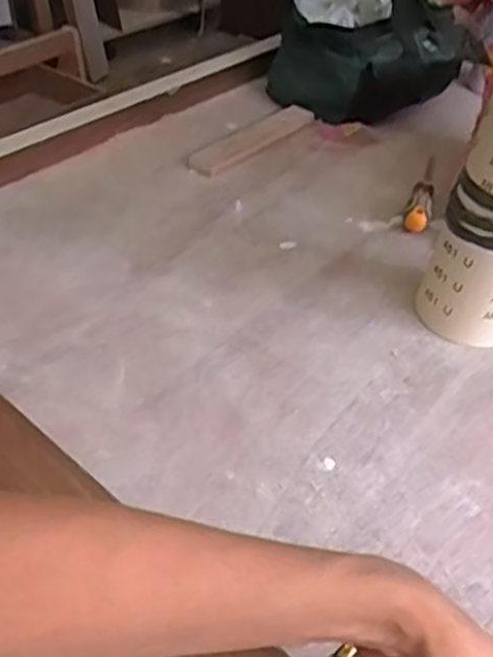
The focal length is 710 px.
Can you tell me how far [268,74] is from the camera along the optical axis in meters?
1.11

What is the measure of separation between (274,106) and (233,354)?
0.54m

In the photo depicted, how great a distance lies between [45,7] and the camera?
187.3cm

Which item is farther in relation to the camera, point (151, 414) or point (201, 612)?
point (151, 414)

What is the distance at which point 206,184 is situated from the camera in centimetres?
91.3

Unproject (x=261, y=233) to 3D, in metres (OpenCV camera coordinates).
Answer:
(0.017, -0.111, 0.850)

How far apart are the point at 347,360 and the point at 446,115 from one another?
624 mm

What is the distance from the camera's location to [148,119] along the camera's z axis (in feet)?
3.24

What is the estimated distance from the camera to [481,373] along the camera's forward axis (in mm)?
713

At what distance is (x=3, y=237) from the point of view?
0.79 metres

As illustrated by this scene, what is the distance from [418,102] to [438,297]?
51.5cm

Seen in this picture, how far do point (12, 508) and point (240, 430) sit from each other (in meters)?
0.37

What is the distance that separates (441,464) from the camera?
61.8cm

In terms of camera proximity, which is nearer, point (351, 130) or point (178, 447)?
point (178, 447)

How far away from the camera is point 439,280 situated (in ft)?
2.38

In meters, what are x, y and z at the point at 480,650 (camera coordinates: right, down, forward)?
(0.114, 0.158, 0.346)

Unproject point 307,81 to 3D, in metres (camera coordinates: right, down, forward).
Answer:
(0.087, -0.351, 1.052)

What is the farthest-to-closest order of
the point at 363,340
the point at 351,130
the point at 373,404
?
the point at 351,130 > the point at 363,340 > the point at 373,404

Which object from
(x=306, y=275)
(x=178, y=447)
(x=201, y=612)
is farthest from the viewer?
(x=306, y=275)

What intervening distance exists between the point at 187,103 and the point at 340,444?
613 millimetres

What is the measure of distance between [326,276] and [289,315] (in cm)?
8.5

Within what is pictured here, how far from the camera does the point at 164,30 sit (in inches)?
78.23

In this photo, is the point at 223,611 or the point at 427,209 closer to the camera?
the point at 223,611
